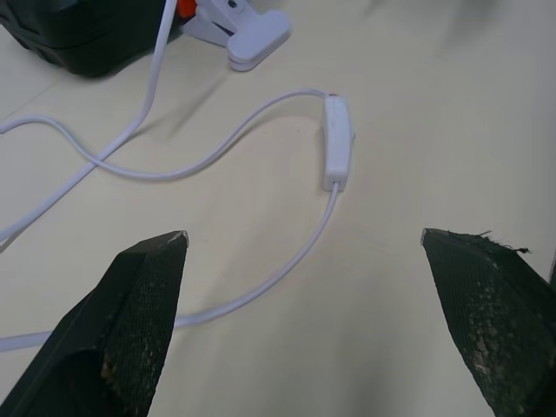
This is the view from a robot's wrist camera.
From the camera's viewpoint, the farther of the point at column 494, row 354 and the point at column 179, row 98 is the point at column 179, row 98.
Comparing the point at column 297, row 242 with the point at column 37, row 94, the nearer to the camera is the point at column 297, row 242.
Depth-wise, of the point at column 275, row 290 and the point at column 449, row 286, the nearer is the point at column 449, row 286.
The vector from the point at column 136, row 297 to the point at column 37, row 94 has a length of 32 centimeters.
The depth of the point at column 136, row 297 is 7 centimeters.
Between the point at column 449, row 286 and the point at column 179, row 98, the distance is 25 centimeters.
